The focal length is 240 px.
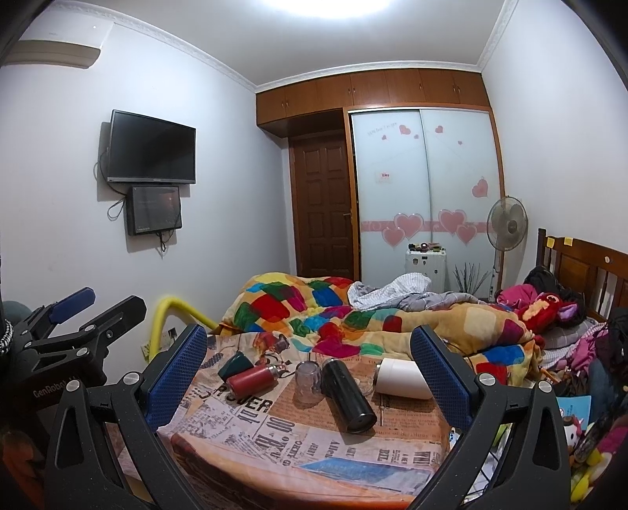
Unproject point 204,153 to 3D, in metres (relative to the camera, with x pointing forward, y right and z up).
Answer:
(1.760, -0.846, 0.883)

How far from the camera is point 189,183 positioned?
1.550 m

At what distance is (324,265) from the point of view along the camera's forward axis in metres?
3.208

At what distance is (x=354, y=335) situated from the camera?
3.022 feet

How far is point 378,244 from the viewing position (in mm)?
2312

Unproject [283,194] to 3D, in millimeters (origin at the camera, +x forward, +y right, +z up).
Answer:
(3192, -302, 879)

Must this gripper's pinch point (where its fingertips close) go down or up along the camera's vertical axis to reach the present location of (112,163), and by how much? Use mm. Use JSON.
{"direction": "up", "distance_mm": 566}

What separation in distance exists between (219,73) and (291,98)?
2.841 ft

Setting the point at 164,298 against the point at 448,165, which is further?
the point at 448,165

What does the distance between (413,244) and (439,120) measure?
4.203ft

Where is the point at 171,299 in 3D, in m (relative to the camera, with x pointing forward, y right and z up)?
(1.425, -0.895, -0.269)

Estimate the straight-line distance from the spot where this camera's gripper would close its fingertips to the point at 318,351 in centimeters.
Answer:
74.2

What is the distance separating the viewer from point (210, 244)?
74.46 inches

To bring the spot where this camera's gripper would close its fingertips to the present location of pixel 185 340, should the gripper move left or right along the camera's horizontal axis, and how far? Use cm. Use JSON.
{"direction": "left", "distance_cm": 5.6}

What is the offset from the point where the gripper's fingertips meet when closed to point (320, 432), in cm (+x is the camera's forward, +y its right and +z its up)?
(26.8, 2.6, -31.0)

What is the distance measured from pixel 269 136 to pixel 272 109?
437mm

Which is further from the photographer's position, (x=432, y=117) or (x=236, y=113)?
(x=236, y=113)

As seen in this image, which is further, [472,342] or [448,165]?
[448,165]

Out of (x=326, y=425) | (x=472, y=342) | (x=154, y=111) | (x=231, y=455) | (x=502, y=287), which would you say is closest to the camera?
(x=231, y=455)

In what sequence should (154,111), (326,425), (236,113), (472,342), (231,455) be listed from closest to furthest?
(231,455) < (326,425) < (472,342) < (154,111) < (236,113)

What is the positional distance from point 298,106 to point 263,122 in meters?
0.450

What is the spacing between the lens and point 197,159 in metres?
1.683

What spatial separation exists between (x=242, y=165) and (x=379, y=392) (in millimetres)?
2358

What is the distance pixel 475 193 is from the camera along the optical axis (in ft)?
6.054

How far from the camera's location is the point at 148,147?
1165mm

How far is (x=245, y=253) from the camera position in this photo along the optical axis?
2.384 meters

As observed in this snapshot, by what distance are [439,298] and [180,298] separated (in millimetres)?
1607
